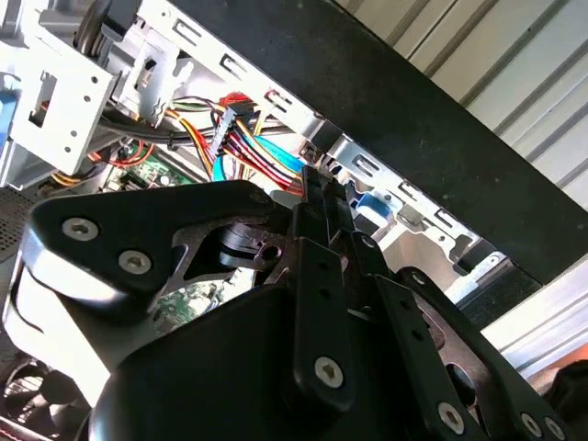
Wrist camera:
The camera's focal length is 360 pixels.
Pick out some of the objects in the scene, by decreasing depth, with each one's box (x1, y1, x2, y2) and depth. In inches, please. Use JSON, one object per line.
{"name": "black cooling fan", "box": [2, 361, 91, 441], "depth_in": 13.4}
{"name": "black cable", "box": [99, 112, 191, 145], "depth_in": 10.4}
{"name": "metal drive bracket", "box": [106, 20, 194, 126], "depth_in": 10.3}
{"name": "black cable", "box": [74, 0, 111, 58], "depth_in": 6.6}
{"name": "metal drive bracket", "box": [10, 26, 115, 175], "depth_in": 6.5}
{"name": "open metal computer case", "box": [0, 0, 588, 377], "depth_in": 6.4}

